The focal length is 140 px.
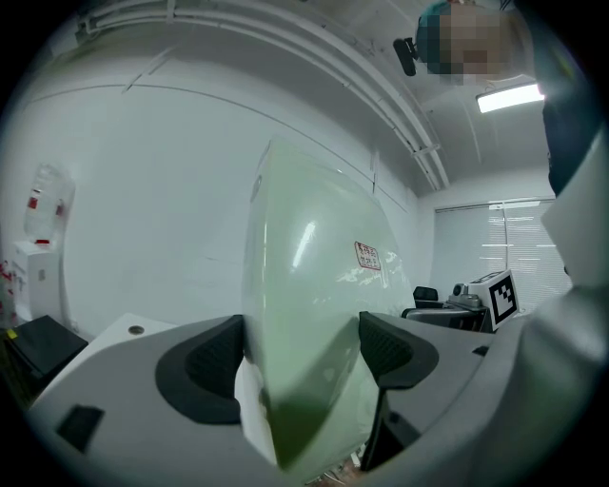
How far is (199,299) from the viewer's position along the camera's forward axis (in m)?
0.686

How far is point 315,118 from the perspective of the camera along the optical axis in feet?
3.581

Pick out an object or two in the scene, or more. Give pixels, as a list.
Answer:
- folder [314,276]

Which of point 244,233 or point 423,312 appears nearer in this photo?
point 423,312

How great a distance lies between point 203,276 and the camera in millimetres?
703

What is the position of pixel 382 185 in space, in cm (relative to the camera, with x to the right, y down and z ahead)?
(93.8, -70.8, 155.1)

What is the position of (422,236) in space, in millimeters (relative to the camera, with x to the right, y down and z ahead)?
(1945, -130, 1996)

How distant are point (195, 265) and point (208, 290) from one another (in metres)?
0.160

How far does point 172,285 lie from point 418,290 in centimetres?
257.7

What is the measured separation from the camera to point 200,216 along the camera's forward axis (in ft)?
2.280

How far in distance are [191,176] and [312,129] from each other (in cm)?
103.2

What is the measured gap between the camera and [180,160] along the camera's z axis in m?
0.614

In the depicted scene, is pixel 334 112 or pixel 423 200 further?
pixel 423 200

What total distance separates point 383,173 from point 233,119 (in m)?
1.738

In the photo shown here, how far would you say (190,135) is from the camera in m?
0.624

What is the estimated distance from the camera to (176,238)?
2.073ft

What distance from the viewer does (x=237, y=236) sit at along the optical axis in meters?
0.799
